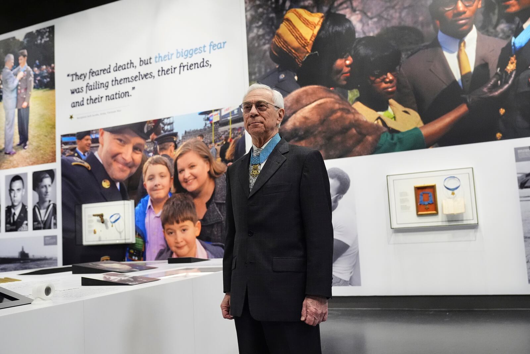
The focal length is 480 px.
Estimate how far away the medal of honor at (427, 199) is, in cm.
562.1
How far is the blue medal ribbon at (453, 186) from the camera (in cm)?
554.7
